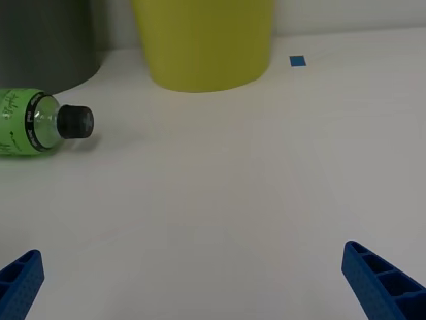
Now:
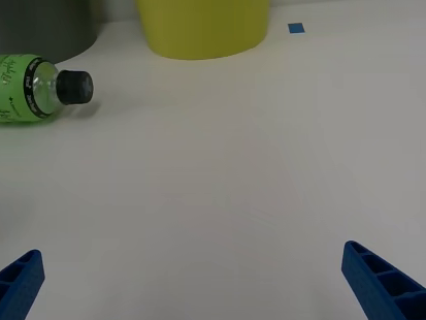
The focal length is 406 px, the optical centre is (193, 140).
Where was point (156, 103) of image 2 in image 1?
[156, 138]
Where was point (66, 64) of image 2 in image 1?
[68, 96]
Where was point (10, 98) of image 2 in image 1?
[11, 132]
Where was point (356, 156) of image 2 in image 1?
[355, 199]
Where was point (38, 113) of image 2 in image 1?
[39, 146]
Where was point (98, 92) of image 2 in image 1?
[99, 126]
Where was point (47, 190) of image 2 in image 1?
[45, 228]
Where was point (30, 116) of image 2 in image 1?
[30, 149]
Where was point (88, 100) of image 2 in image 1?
[88, 135]
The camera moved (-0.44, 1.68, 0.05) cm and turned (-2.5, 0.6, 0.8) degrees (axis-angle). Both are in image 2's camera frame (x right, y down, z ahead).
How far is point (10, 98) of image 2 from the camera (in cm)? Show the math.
Same point in image 1: (11, 132)
Lens distortion: small
With the camera's turn undone = (11, 132) rotated by (2.5, -0.6, -0.8) degrees = (5, 117)
Disparity in y = 117 - 98 = 19 px
Pixels from centre = 117 - 140 = -23 px
Depth = (focal length * move down - pixels from centre * move ahead) / disparity = (406 * 1.68 - (-23) * 0.05) / 19 = (682.08 - (-1.15)) / 19 = 683.23 / 19 = 36.0 cm
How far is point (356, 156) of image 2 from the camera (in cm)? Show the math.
Same point in image 1: (355, 199)
Lens distortion: small
With the camera's turn undone = (355, 199) rotated by (2.5, -0.6, -0.8) degrees = (350, 179)
Disparity in y = 179 - 156 = 23 px
Pixels from centre = 179 - 140 = 39 px
Depth = (focal length * move down - pixels from centre * move ahead) / disparity = (406 * 1.68 - 39 * 0.05) / 23 = (682.08 - 1.95) / 23 = 680.13 / 23 = 29.6 cm
